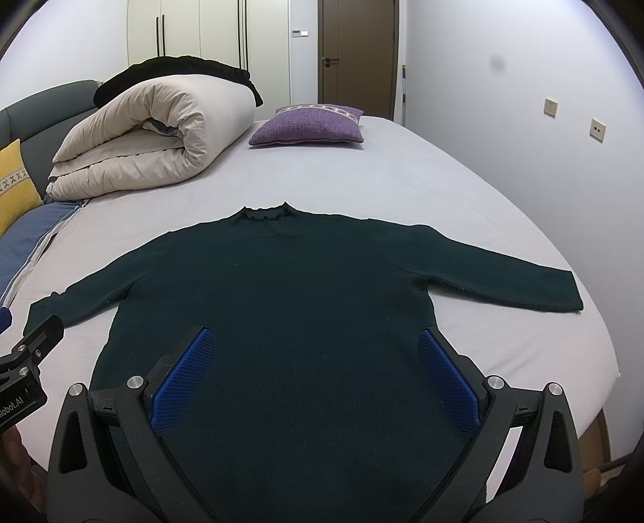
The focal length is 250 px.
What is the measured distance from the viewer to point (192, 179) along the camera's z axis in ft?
2.22

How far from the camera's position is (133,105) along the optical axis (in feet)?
1.59

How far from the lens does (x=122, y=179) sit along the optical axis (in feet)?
1.97

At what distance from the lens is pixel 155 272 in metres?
0.38

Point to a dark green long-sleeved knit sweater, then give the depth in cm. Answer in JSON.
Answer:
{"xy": [281, 305], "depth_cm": 33.5}

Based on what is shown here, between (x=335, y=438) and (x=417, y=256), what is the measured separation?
0.30 meters

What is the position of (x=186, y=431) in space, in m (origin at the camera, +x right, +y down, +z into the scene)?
(-0.145, 0.181, 0.192)

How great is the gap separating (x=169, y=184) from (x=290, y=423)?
0.74 m

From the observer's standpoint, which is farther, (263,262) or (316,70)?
(316,70)

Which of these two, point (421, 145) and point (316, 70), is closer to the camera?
point (421, 145)

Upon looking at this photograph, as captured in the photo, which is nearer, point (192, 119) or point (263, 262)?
point (263, 262)

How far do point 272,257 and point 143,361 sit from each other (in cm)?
26.3

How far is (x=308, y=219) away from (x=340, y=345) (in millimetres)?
274

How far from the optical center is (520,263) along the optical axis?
38.3 centimetres

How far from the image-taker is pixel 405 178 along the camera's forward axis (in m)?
0.65

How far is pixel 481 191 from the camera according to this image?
1.969 ft

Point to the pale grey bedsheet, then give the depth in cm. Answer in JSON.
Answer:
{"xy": [402, 178], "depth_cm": 65.2}

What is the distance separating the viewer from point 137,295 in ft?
1.10

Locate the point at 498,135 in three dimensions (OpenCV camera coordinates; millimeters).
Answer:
(1121, -800, 1142)
